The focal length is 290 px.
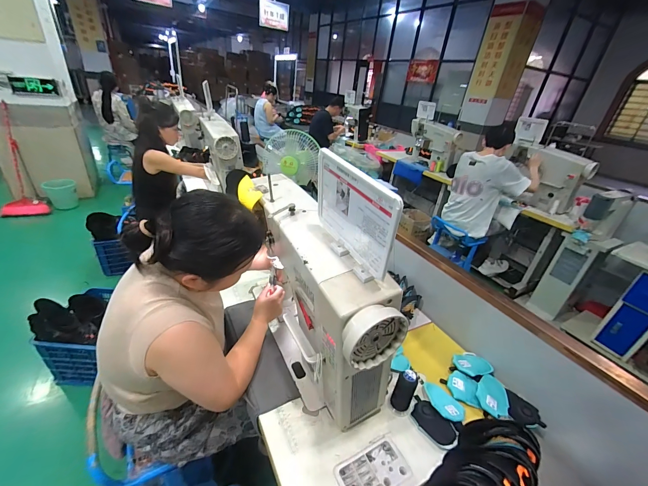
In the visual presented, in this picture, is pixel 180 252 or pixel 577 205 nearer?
pixel 180 252

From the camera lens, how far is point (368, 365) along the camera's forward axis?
0.480 m

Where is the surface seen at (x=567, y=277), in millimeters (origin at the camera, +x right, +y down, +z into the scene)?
(1916, 268, 2242)

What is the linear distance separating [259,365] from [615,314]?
8.444 ft

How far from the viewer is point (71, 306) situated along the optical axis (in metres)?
1.529

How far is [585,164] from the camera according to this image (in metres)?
1.911

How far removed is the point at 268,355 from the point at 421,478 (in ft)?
1.544

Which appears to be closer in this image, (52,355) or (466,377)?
(466,377)

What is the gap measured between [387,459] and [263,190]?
2.331 ft

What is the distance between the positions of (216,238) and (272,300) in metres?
0.382

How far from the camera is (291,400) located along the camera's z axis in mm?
734

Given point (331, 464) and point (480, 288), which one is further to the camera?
point (480, 288)

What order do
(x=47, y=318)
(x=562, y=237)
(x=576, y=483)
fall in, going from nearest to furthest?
(x=576, y=483) → (x=47, y=318) → (x=562, y=237)

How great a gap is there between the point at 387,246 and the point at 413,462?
53.9 cm

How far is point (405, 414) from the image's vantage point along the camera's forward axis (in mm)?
735

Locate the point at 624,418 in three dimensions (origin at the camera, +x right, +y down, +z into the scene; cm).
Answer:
(70.4, 41.2, 67.0)

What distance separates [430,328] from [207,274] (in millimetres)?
798

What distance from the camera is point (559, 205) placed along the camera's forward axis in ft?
7.074

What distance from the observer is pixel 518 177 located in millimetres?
2009

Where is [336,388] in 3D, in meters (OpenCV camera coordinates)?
(0.026, 0.301, 0.590)

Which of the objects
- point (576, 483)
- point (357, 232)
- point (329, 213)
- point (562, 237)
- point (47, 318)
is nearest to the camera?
point (357, 232)

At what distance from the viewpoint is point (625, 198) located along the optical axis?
1821mm

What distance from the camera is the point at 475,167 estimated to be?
2229 millimetres
